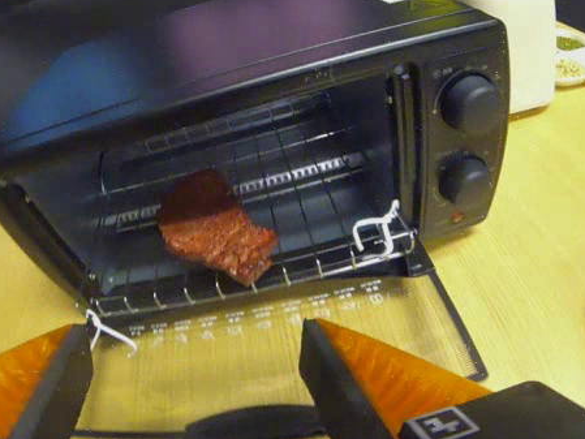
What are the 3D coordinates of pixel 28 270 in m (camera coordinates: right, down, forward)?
(-0.292, 0.077, 0.416)

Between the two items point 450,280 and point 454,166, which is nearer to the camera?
point 454,166

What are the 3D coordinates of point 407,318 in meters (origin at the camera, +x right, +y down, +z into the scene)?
(0.090, 0.087, 0.310)

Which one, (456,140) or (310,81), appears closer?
(310,81)

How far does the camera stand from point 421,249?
0.311 metres

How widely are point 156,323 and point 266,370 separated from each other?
4.12 inches

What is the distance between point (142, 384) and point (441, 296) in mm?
242

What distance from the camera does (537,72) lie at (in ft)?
1.272

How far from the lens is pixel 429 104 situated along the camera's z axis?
0.764 feet

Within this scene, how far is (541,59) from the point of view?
1.234 feet

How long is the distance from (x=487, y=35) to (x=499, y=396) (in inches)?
8.43

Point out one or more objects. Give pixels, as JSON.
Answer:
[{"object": "reddish-brown meat slab", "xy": [215, 227]}, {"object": "dropped glass door", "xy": [280, 330]}]

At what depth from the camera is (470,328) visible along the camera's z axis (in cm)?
29.1

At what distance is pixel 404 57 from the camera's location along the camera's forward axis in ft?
0.685

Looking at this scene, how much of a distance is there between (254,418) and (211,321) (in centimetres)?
10.5

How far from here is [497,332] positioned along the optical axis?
0.282 meters

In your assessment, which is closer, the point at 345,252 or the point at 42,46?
the point at 345,252

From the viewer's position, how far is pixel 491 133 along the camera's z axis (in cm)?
25.9
